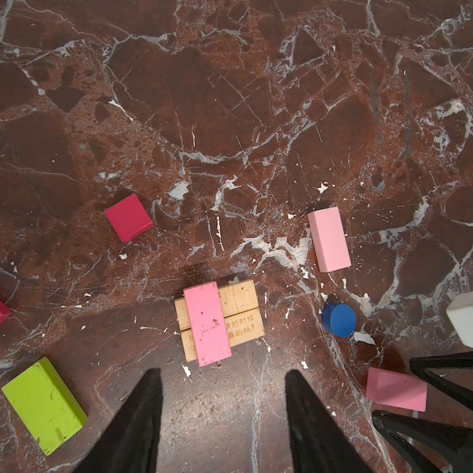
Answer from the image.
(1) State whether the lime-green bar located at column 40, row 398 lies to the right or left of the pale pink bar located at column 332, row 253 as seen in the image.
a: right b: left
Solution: b
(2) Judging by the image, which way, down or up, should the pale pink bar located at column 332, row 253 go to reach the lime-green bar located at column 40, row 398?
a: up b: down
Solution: b
